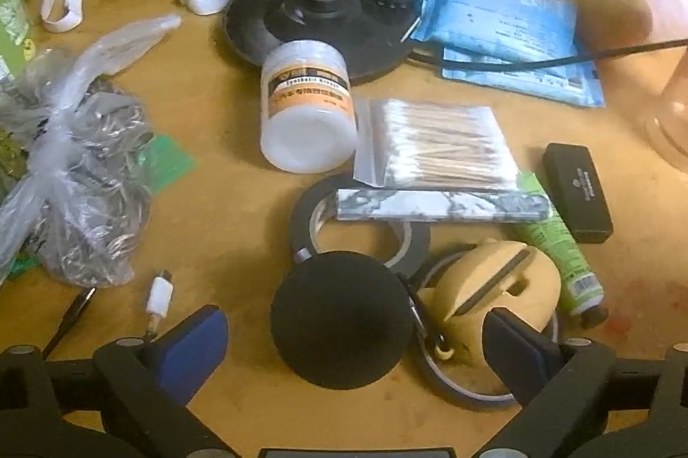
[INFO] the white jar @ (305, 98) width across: 4.6 centimeters
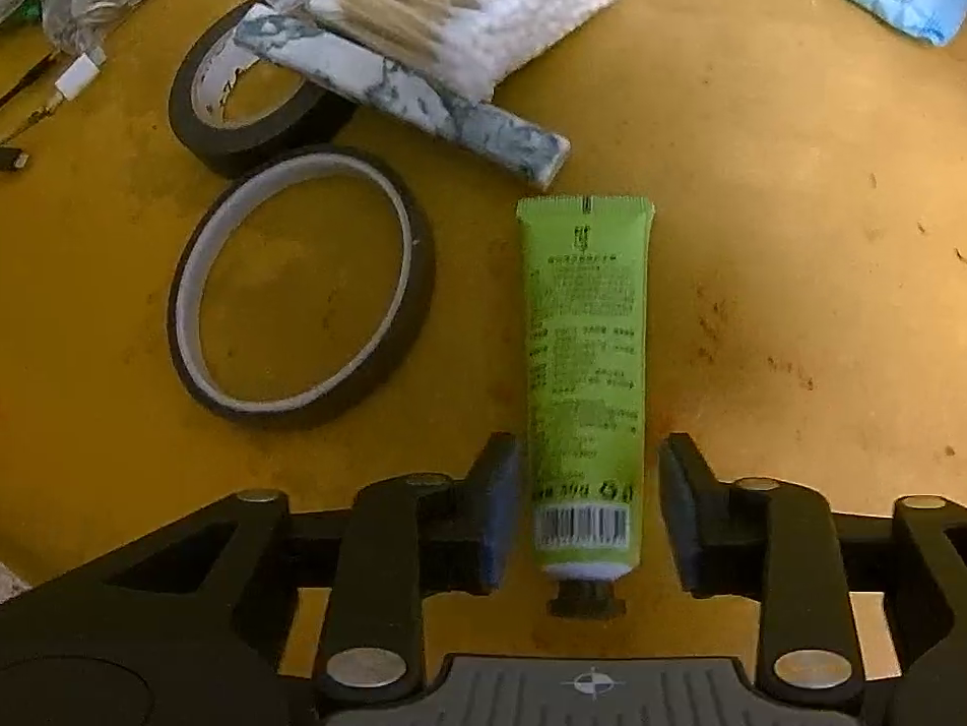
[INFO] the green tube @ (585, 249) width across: 2.5 centimeters
